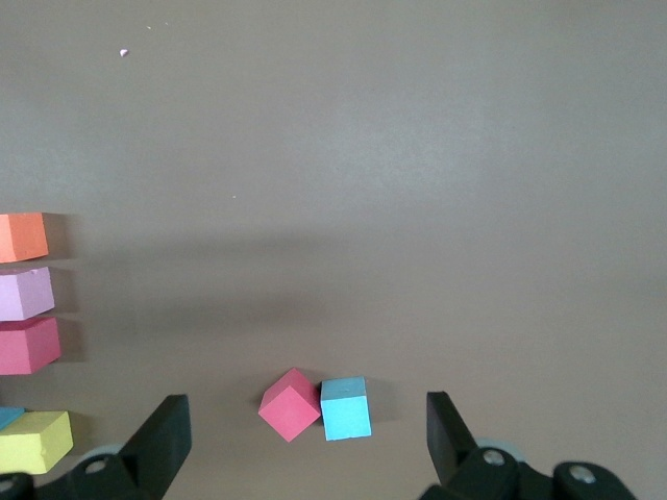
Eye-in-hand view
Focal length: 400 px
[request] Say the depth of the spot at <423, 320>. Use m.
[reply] 0.573
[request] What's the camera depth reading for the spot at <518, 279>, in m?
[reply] 0.565
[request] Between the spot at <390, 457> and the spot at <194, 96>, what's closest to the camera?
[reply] spot at <194, 96>
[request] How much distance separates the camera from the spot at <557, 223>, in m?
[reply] 0.553
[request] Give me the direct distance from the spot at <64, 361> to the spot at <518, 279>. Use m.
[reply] 0.663
